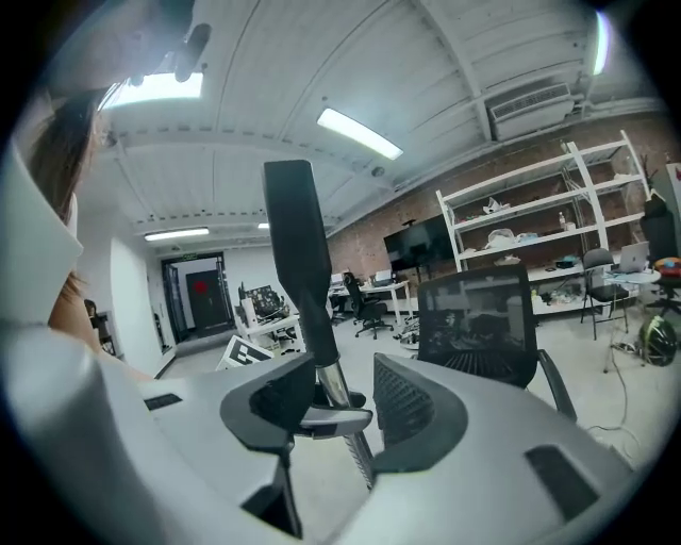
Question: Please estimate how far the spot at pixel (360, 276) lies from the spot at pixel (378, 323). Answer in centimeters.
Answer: 161.7

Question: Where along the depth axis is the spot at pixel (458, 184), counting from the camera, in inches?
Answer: 91.5

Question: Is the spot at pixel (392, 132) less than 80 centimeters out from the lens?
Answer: No.

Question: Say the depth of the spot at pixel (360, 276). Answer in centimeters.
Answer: 446.3

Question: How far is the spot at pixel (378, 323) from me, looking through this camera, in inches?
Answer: 125.4

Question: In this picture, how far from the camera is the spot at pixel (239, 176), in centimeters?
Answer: 202.1

